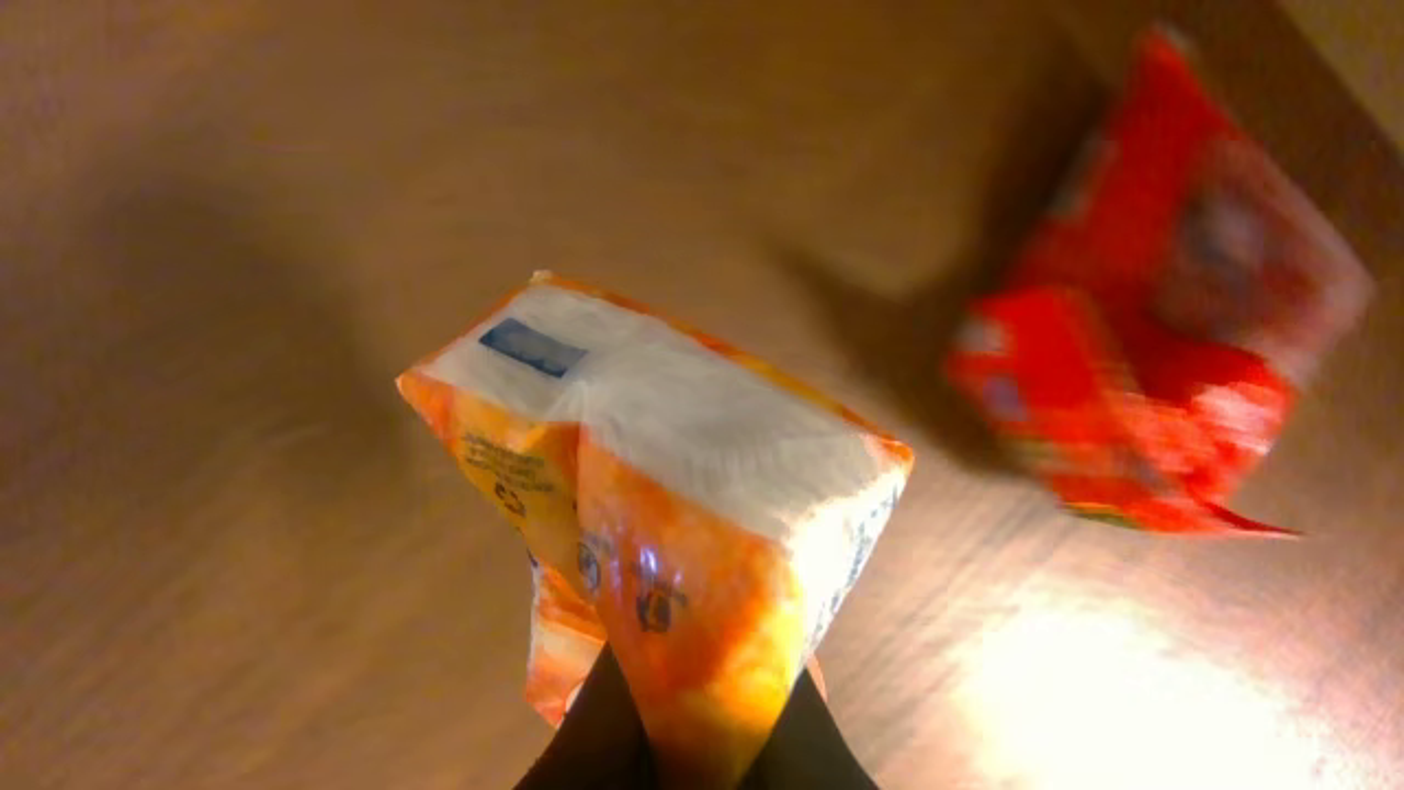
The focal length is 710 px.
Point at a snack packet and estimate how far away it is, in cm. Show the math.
Pixel: (1137, 352)
Edges: (1074, 507), (1285, 175)
Apparent size = √((1285 − 1074)² + (507 − 175)²) = 393 px
Actual size ≈ 10.9 cm
Distance = focal length × actual size ÷ apparent size = 710 × 10.9 ÷ 393 = 19.7 cm
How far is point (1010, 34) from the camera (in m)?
0.23
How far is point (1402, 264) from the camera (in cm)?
25.1
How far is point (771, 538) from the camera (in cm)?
6.2
